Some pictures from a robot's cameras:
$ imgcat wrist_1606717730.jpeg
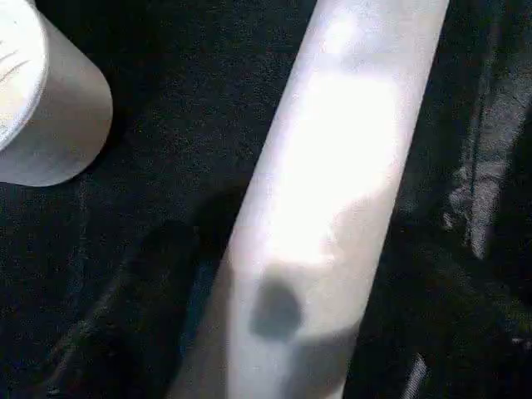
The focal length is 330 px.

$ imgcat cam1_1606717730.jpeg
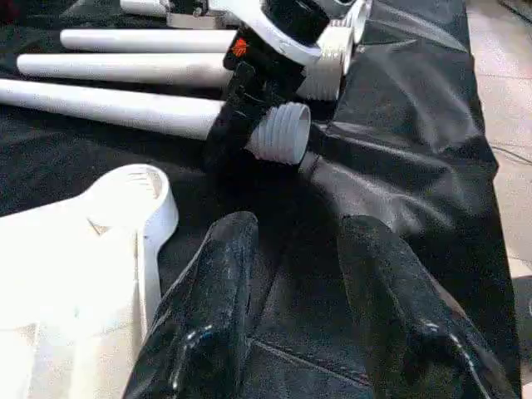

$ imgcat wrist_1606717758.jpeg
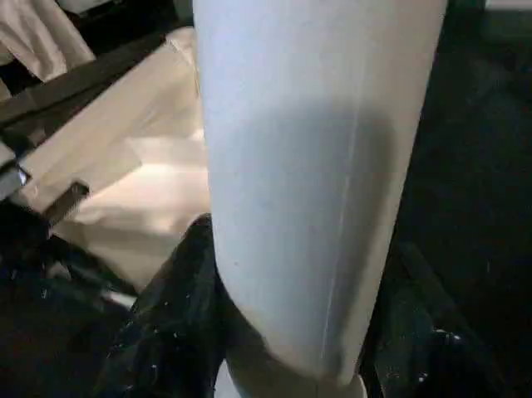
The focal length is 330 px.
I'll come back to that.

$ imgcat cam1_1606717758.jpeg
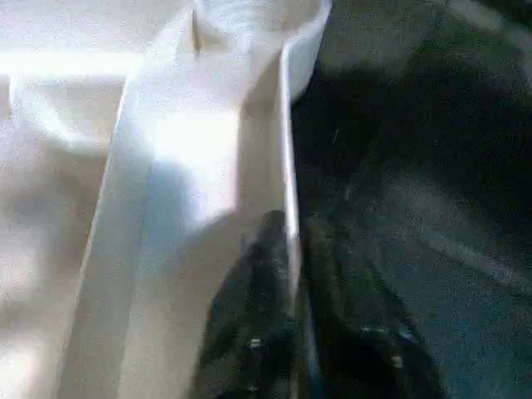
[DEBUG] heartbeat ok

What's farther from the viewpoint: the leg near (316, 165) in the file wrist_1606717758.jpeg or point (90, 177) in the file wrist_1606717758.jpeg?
That would be point (90, 177) in the file wrist_1606717758.jpeg.
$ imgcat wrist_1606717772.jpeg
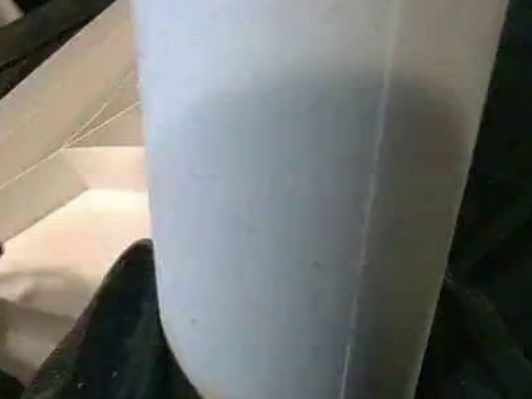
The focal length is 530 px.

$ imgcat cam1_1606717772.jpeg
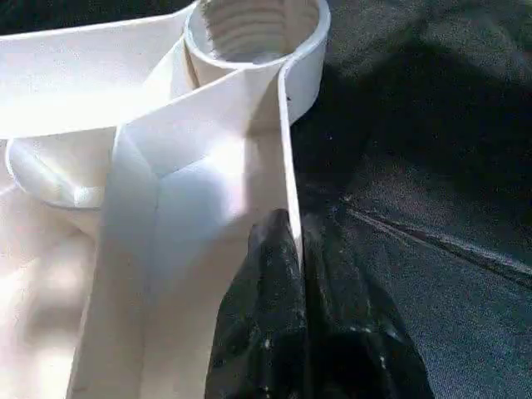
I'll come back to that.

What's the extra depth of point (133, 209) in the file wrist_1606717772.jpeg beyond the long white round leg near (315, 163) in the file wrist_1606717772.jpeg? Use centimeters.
Just about 24.7cm.
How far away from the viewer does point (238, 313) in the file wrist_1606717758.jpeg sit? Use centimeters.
It's 6.8cm away.
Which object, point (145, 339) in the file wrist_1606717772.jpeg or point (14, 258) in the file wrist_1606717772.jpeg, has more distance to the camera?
Point (14, 258) in the file wrist_1606717772.jpeg, it's more distant.
